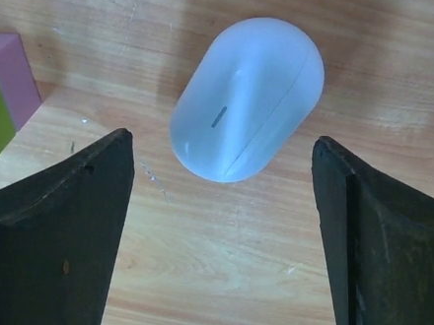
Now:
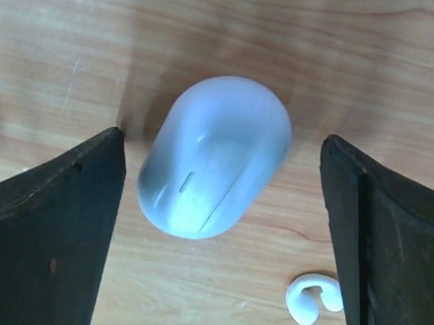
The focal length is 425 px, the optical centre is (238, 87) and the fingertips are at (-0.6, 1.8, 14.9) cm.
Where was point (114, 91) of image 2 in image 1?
[168, 37]
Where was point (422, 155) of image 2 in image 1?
out of view
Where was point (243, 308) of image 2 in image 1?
[290, 275]
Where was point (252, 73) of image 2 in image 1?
[298, 15]
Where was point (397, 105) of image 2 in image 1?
out of view
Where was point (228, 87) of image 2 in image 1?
[262, 28]
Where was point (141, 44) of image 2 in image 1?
out of view
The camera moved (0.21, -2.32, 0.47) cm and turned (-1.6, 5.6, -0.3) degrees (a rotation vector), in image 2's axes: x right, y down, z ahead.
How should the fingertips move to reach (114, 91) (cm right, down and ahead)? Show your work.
Same point in image 1: (168, 37)
Lens distortion: small
With the camera's turn undone = (168, 37) rotated by (1.6, -5.6, 0.3) degrees = (124, 23)
Shift in y = 23 - 91 = -68 px
Pixels from centre = 23 - 87 = -64 px
Depth = (focal length * move down - pixels from centre * move ahead) / shift = (425 * (-2.32) - (-64) * 0.47) / (-68) = (-986 - (-30.08)) / (-68) = -955.92 / (-68) = 14.1 cm
Right of the camera = (x - centre x) * depth / focal length = (114 - 238) * 14.1 / 425 = -4.1 cm
Down from the camera = (y - centre y) * depth / focal length = (91 - 87) * 14.1 / 425 = 0.1 cm
From the fingertips = (right, down, depth) - fingertips = (-4.1, 0.1, 14.1) - (-0.6, 1.8, 14.9) = (-3.5, -1.7, -0.8) cm
If I closed now, would that point be between the fingertips? maybe
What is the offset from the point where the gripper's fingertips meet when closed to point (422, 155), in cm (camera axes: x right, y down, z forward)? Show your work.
Same point in image 1: out of view, so can't triangulate
Depth by eye ~ 15.7 cm
Right of the camera = (x - centre x) * depth / focal length = (422 - 238) * 15.7 / 425 = 6.8 cm
Down from the camera = (y - centre y) * depth / focal length = (155 - 87) * 15.7 / 425 = 2.5 cm
From the fingertips = (right, down, depth) - fingertips = (6.8, 2.5, 15.7) - (-0.6, 1.8, 14.9) = (7.4, 0.7, 0.8) cm
If I closed now, would that point be between the fingertips? no
